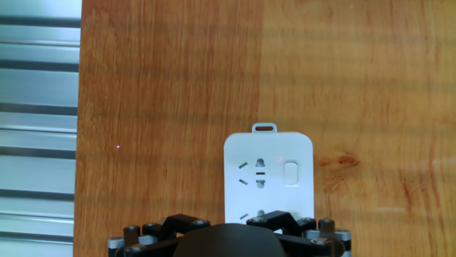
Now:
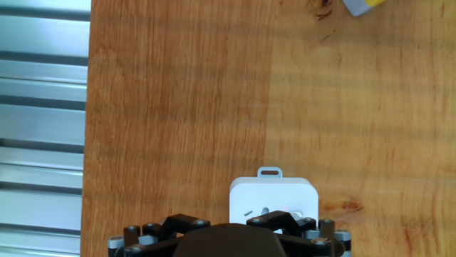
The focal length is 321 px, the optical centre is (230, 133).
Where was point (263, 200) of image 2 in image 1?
[258, 153]
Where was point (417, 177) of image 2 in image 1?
[413, 129]
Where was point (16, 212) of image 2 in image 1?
[10, 177]
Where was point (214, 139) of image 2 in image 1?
[208, 97]
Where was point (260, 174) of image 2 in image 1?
[254, 130]
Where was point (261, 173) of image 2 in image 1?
[255, 129]
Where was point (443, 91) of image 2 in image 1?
[435, 41]
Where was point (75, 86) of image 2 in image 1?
[69, 48]
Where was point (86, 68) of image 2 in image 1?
[79, 29]
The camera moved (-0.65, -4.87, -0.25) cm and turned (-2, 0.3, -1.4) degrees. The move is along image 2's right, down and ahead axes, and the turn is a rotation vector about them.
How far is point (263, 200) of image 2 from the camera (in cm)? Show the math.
Same point in image 1: (258, 153)
Lens distortion: small
Corrected for the turn = (258, 153) rotated by (2, -0.3, 1.4) degrees = (256, 142)
Parallax in y = 142 − 200 = -58 px
Pixels from centre = 142 − 133 = 9 px
Depth = (focal length × move down − pixels from centre × move ahead) ÷ parallax = (321 × (-4.87) − 9 × (-0.25)) ÷ (-58) = (-1563.27 − (-2.25)) ÷ (-58) = -1561.02 ÷ (-58) = 26.9 cm
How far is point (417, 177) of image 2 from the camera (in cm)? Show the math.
Same point in image 1: (413, 129)
Lens distortion: small
Corrected for the turn = (413, 129) rotated by (2, -0.3, 1.4) degrees = (411, 122)
Parallax in y = 122 − 177 = -55 px
Pixels from centre = 122 − 133 = -11 px
Depth = (focal length × move down − pixels from centre × move ahead) ÷ parallax = (321 × (-4.87) − (-11) × (-0.25)) ÷ (-55) = (-1563.27 − 2.75) ÷ (-55) = -1566.02 ÷ (-55) = 28.5 cm
